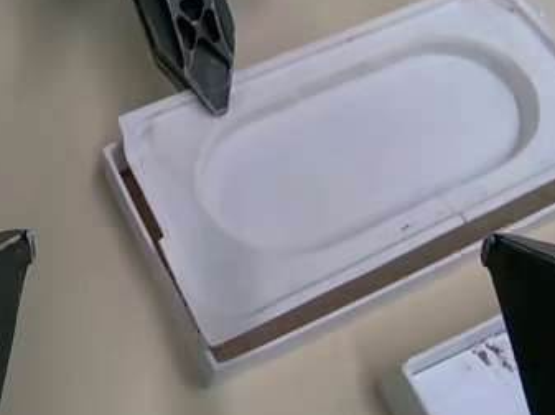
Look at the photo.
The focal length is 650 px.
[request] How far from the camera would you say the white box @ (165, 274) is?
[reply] 23 cm
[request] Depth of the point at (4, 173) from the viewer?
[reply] 24 cm
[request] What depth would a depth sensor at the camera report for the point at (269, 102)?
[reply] 25 cm
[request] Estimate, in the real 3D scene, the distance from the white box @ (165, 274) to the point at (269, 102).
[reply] 8 cm
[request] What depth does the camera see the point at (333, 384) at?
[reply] 21 cm
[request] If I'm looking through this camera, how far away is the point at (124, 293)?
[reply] 22 cm
